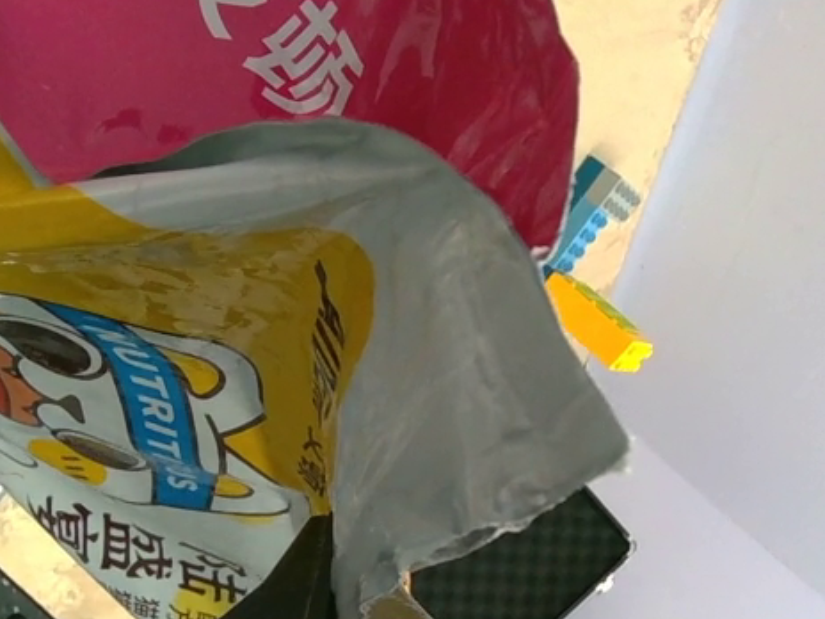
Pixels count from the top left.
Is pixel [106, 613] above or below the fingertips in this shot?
In the shot, pixel [106, 613] is below the fingertips.
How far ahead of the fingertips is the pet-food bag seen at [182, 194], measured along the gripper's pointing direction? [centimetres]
It's 1.9 centimeters.
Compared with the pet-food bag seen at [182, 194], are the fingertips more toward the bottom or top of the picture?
The fingertips are closer to the bottom edge than the pet-food bag seen at [182, 194].
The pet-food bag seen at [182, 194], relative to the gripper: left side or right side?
Left, that's it.
